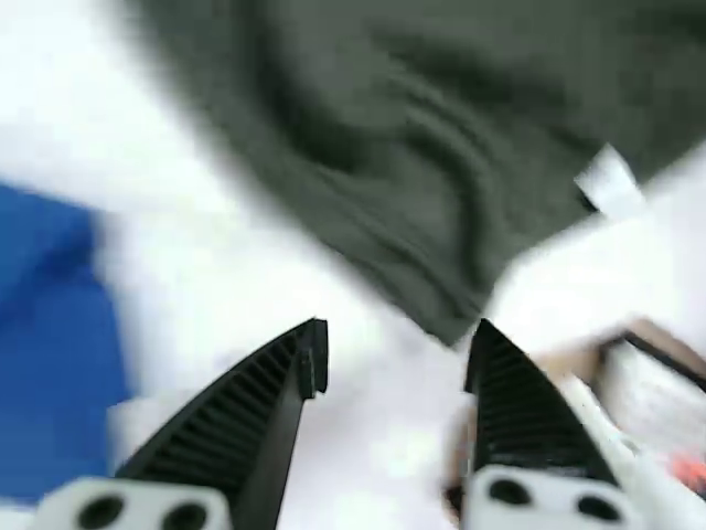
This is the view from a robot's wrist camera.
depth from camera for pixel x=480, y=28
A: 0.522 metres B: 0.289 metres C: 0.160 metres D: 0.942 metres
C: 0.160 metres
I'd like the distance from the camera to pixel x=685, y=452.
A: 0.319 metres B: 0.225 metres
B: 0.225 metres
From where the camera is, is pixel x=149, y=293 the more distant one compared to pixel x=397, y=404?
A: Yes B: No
B: No
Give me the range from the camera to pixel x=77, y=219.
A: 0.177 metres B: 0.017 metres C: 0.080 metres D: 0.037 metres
A: 0.177 metres
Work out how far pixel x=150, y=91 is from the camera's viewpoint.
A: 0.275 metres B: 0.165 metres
B: 0.165 metres
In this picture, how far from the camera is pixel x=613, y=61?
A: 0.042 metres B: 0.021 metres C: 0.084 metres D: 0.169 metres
D: 0.169 metres
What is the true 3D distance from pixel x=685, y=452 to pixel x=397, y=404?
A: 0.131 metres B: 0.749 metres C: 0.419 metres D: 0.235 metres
A: 0.131 metres
